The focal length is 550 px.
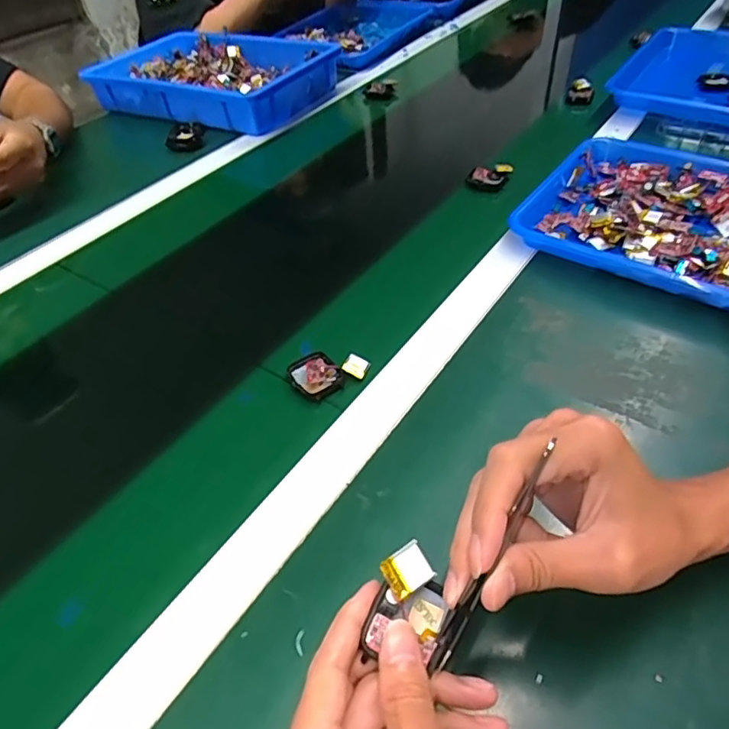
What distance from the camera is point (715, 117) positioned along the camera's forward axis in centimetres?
70.5

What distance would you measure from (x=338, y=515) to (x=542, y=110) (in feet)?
6.464

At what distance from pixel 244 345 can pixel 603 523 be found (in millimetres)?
1483

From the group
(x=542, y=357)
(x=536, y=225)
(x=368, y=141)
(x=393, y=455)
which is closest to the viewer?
(x=393, y=455)

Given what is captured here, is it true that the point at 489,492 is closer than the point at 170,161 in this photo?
Yes

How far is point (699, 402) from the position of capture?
1.364 ft

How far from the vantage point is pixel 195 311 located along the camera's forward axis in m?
1.550

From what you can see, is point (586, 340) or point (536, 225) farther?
point (536, 225)

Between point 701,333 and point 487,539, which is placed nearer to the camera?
point 487,539

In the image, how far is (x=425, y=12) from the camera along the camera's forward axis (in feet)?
3.732

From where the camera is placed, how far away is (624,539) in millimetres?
246

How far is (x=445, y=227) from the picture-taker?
24.48 inches

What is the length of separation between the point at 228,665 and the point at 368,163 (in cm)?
244.7

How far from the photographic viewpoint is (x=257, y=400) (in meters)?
0.443

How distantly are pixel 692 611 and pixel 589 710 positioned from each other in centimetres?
8.6

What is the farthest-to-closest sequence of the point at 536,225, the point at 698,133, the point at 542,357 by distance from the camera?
the point at 698,133, the point at 536,225, the point at 542,357

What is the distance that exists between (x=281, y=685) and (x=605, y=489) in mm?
200

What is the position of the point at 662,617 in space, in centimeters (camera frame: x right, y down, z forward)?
(16.9, 14.4, 31.4)

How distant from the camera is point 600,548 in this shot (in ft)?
0.805

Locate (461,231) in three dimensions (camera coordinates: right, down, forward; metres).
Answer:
(0.108, -0.149, 0.619)

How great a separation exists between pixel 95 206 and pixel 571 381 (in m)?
0.614

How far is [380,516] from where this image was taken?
366mm

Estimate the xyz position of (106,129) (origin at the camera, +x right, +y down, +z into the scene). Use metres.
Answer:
(-0.411, -0.375, 0.885)
